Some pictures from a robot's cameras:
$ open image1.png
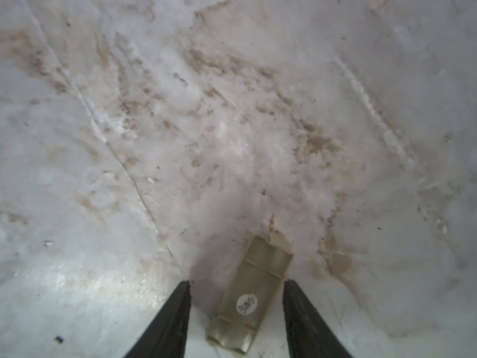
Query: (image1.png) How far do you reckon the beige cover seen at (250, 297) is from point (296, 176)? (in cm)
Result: 6.1 cm
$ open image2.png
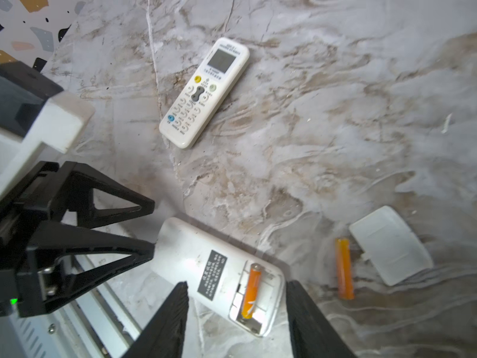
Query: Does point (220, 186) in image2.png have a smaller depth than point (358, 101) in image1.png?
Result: no
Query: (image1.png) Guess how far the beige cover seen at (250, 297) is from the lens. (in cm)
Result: 10.0 cm
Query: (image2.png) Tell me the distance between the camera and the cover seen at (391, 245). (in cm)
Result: 16.1 cm
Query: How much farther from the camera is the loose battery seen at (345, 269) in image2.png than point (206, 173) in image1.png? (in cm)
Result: 6.4 cm
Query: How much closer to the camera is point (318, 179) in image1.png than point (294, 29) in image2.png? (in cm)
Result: 13.3 cm
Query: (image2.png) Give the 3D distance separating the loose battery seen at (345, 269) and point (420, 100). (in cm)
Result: 15.5 cm
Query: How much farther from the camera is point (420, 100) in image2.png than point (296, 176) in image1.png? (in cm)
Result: 7.8 cm
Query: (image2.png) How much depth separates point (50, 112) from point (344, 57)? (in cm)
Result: 9.2 cm
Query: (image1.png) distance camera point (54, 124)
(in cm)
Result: 8.9 cm
